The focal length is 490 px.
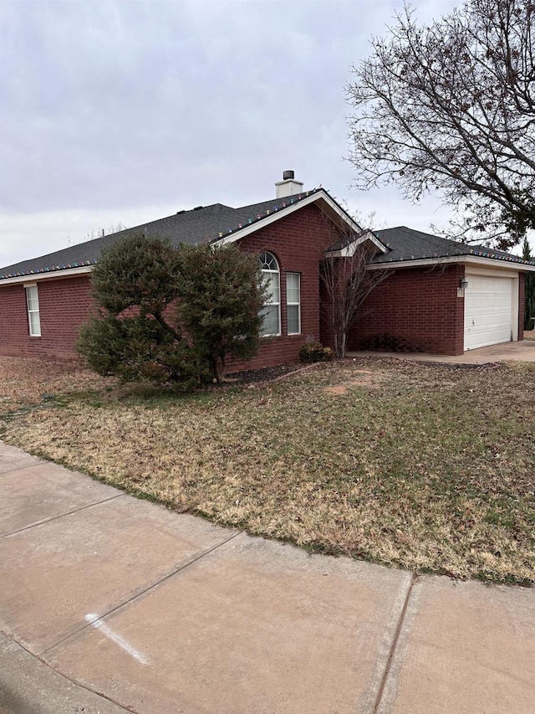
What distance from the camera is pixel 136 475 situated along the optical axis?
482 cm

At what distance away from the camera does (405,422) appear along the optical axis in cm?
641

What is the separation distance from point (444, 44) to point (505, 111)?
5.43ft

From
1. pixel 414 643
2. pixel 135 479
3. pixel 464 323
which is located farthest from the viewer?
pixel 464 323

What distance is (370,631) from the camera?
2.52 metres

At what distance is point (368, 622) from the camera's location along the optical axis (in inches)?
102

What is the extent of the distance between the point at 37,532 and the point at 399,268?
12.2 metres

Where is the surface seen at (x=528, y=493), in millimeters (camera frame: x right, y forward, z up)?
(2211, 4160, -1153)

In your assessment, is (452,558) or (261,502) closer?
(452,558)

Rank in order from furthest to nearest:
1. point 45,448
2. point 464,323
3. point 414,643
point 464,323 > point 45,448 > point 414,643

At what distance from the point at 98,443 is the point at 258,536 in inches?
120

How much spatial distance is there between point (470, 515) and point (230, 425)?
3.38 m

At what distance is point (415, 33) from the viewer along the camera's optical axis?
857 cm

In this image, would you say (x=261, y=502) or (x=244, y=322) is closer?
(x=261, y=502)

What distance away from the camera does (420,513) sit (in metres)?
3.81

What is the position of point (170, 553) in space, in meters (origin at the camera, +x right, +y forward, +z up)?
(-0.67, 3.36, -1.34)

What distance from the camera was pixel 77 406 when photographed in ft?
26.1

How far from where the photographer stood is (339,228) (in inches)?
536

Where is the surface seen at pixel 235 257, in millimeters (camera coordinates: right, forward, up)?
(-553, 8453, 1711)

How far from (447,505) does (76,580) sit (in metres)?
2.79

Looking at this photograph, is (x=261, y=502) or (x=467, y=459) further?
(x=467, y=459)

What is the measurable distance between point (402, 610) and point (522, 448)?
10.8ft

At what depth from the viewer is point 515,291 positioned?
17.9 m
